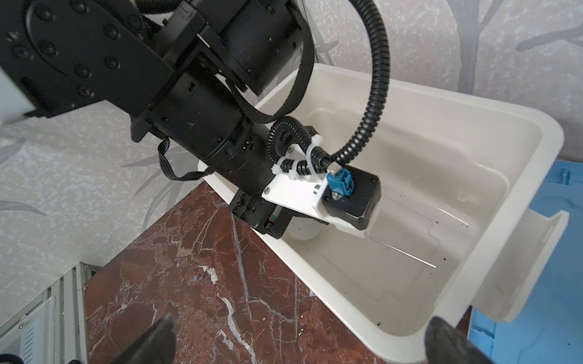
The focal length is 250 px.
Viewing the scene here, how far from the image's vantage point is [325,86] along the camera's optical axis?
1.306 ft

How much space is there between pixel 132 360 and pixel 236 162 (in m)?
0.146

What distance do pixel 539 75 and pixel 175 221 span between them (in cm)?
66.6

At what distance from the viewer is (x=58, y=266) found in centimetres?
56.8

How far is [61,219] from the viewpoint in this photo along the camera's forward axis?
0.532 meters

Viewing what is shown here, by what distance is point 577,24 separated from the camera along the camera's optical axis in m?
0.282

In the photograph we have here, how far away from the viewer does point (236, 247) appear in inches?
18.15

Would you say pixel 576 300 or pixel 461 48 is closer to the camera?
pixel 576 300

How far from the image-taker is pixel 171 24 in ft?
0.535

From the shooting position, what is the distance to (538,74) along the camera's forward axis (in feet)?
1.108

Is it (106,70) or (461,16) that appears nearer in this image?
(106,70)

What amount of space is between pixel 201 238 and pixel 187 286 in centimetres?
8.7

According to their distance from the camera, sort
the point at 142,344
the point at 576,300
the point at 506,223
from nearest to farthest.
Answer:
the point at 142,344
the point at 506,223
the point at 576,300

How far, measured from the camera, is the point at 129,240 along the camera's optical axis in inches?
24.95

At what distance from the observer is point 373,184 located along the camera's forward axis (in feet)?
0.531

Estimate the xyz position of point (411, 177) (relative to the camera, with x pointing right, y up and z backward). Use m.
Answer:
(0.183, 0.005, -0.383)

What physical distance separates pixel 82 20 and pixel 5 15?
27 millimetres

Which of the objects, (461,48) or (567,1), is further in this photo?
(461,48)

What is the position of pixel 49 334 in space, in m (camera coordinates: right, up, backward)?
(-0.464, -0.274, -0.493)

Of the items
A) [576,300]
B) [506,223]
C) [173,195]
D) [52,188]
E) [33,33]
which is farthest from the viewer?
[173,195]

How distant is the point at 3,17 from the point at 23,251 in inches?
24.06

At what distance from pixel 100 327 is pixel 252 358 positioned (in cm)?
31.6

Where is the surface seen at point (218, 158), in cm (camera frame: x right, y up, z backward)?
(-5.7, 1.7, -20.0)
